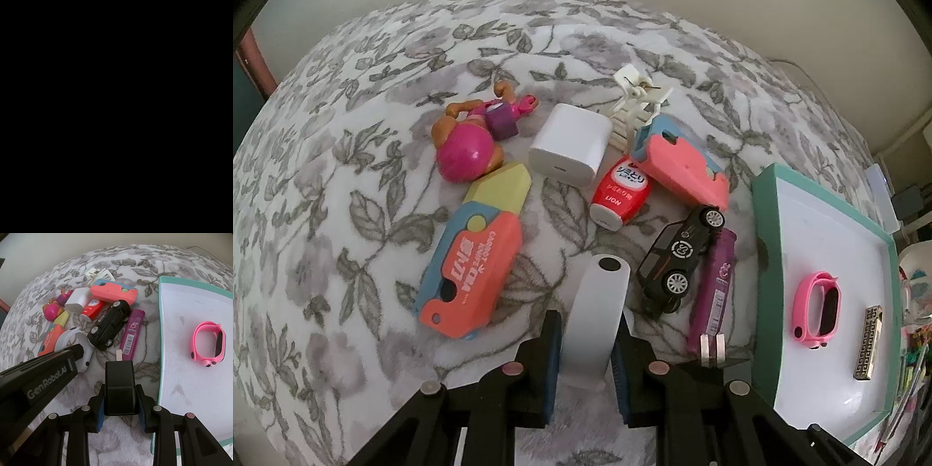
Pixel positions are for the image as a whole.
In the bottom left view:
The estimated width of the black charger at pixel x=119, y=386 is 0.03 m.
Between the lighter at pixel x=132, y=333 and the black charger at pixel x=119, y=386, the one closer to the camera is the black charger.
